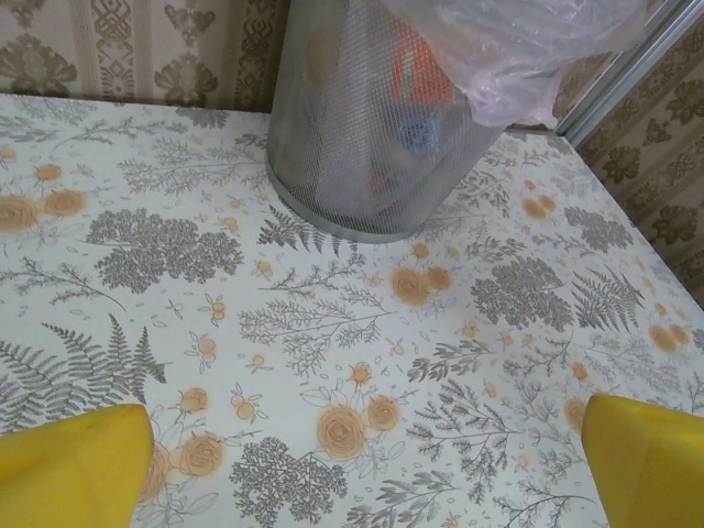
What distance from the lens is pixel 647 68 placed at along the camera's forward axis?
0.718 metres

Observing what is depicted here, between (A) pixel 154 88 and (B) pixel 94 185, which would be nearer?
(B) pixel 94 185

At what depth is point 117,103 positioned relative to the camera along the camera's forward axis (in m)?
0.461

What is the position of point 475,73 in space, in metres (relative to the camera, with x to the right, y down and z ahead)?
(0.079, -0.126, 0.280)

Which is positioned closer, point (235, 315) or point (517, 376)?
point (235, 315)

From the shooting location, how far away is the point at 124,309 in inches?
13.34

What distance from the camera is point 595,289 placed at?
566 mm

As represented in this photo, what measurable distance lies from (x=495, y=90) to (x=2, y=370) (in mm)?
389

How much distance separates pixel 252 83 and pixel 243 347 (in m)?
0.332

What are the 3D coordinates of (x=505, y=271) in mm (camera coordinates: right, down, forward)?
(183, 8, 523)

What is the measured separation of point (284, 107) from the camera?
1.335ft

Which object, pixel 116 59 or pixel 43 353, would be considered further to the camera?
pixel 116 59

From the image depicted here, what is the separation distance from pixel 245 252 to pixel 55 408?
191 millimetres

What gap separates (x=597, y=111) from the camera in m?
0.789

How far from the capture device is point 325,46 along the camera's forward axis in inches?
12.78

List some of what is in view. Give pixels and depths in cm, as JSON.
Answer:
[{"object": "bin", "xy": [352, 143], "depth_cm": 36.7}]

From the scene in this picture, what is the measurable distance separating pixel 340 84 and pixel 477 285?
10.84 inches

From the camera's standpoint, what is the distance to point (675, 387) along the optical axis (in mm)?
511
